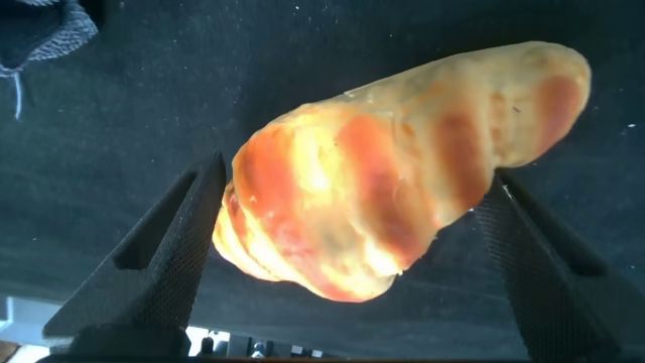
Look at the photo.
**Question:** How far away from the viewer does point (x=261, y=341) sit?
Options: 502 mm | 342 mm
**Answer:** 342 mm

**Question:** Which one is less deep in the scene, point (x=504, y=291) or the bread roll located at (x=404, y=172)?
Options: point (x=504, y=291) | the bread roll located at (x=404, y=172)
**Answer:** the bread roll located at (x=404, y=172)

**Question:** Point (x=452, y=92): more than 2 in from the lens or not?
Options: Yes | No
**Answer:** Yes

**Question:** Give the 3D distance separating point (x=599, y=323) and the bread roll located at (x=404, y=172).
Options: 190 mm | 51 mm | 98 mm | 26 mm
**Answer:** 51 mm

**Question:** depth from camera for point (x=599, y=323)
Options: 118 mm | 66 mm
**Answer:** 66 mm

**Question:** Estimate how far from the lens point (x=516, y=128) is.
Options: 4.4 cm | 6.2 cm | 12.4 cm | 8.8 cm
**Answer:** 8.8 cm

